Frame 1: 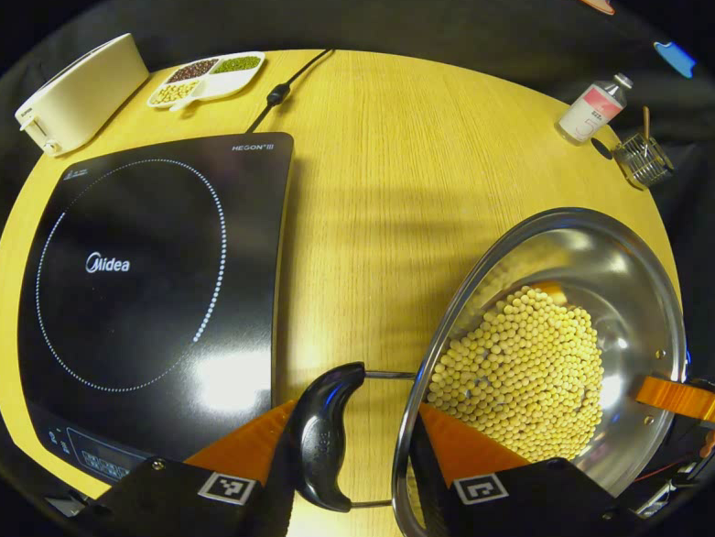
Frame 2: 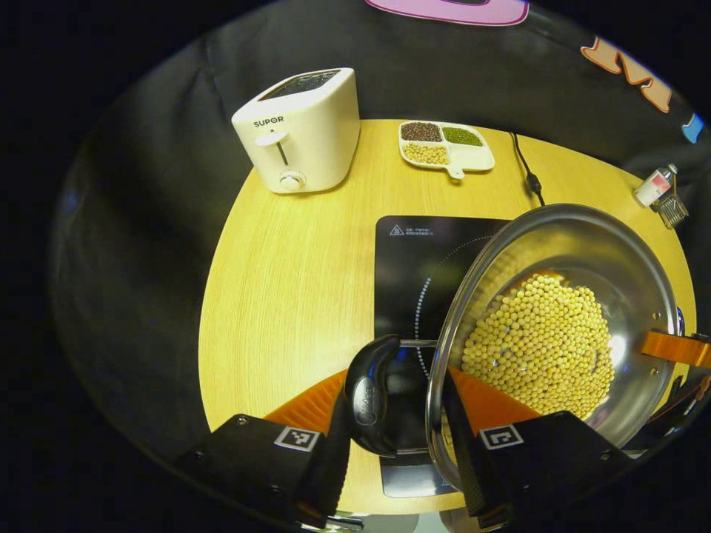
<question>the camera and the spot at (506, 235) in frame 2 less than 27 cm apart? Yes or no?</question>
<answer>yes</answer>
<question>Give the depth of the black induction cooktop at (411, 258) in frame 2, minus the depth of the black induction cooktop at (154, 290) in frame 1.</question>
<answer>4.9 cm</answer>
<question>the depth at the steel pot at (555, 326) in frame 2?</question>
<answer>14.5 cm</answer>
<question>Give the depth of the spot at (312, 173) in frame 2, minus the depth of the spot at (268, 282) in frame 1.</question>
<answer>10.6 cm</answer>
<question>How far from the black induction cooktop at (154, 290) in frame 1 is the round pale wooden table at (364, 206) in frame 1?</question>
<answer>18.2 cm</answer>
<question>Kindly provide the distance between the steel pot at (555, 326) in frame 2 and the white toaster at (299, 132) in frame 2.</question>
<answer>33.4 cm</answer>
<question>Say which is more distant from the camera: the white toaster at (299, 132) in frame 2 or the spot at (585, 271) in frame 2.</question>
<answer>the white toaster at (299, 132) in frame 2</answer>
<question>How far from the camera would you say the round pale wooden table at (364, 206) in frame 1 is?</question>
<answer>24.8 cm</answer>
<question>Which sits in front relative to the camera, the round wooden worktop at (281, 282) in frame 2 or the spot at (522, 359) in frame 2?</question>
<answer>the spot at (522, 359) in frame 2</answer>
